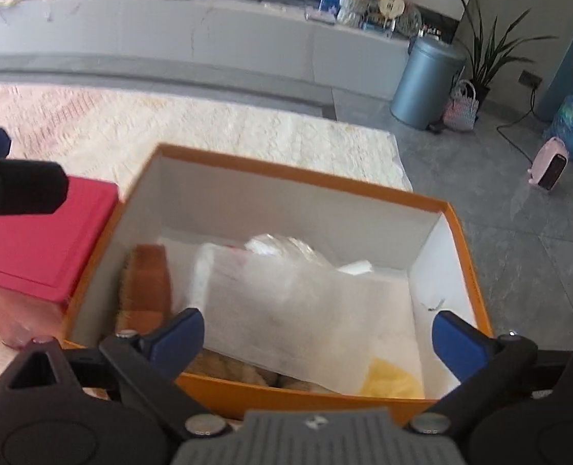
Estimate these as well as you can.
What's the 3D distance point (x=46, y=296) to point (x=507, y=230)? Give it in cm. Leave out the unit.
139.7

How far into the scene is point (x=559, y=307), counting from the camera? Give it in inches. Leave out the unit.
39.5

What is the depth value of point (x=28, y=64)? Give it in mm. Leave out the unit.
1481

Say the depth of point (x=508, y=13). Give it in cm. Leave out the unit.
155.0

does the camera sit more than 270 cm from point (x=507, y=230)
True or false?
false

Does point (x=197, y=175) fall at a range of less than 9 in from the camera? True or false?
false

